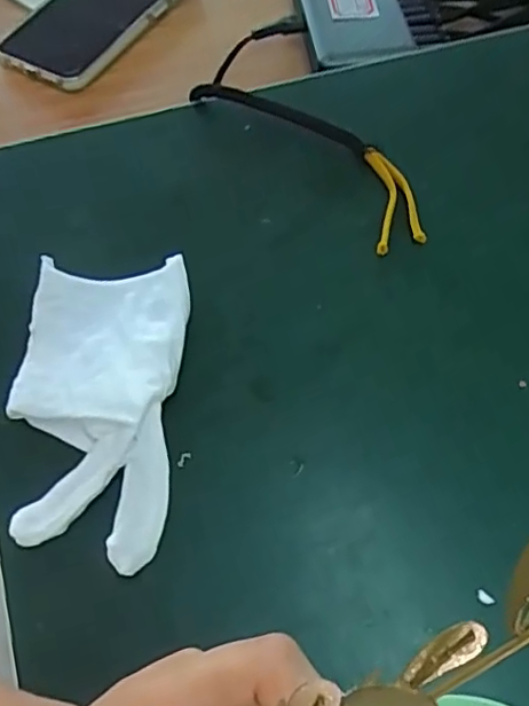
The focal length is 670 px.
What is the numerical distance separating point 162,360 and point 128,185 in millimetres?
132

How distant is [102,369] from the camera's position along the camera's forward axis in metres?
0.331

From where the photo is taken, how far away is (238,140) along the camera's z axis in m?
0.428

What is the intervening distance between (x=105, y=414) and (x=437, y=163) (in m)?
0.265

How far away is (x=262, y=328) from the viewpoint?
359 mm

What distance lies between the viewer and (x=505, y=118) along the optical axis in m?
0.439

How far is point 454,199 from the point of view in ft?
1.354

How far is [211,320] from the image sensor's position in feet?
1.165

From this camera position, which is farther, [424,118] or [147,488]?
[424,118]

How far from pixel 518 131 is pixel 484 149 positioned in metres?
0.025

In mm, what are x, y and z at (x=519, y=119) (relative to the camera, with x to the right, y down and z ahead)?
(166, -151, 435)

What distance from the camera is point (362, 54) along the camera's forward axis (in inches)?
18.60

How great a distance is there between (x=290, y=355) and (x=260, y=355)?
0.016 meters

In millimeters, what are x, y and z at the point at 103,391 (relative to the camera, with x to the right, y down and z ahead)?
(-75, 18, 323)

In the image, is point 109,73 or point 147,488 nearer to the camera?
point 147,488

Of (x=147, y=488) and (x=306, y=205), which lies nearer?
(x=147, y=488)

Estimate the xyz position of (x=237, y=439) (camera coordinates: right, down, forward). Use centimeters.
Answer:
(-1.3, 4.3, 33.2)

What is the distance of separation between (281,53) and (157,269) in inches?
9.72

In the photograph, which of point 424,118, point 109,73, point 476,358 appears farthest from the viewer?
point 109,73

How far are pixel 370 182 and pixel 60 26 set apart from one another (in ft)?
1.000

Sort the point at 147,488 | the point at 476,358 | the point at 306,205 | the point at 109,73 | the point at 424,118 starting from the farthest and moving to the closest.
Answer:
the point at 109,73 → the point at 424,118 → the point at 306,205 → the point at 476,358 → the point at 147,488

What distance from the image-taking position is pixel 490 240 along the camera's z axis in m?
0.389

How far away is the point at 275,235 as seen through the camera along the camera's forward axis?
0.397 m
